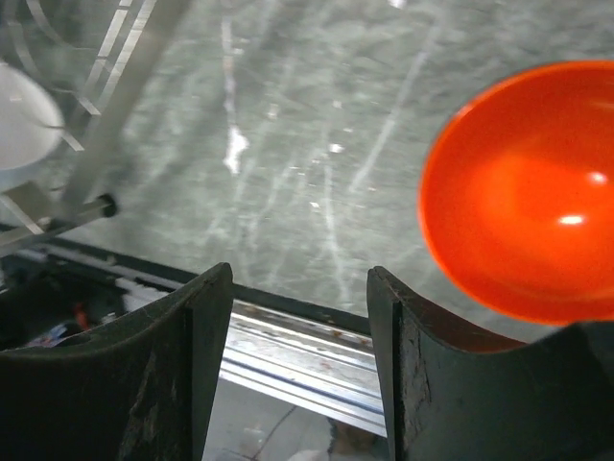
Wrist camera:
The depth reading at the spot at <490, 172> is 0.202 metres.
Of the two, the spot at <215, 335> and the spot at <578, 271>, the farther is the spot at <578, 271>.
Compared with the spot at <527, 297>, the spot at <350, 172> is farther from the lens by 0.074 metres.
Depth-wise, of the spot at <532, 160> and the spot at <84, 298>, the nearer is the spot at <532, 160>.
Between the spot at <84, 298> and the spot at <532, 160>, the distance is 0.461 metres.
